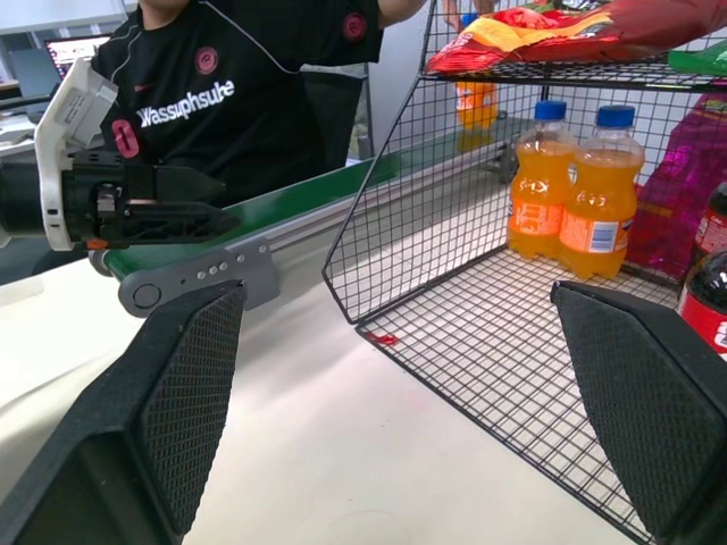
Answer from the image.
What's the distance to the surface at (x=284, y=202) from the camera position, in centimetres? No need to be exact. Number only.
50
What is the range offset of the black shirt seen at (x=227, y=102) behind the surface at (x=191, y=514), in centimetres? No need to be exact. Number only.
73
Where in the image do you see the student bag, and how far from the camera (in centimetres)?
Not in the image.
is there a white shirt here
No.
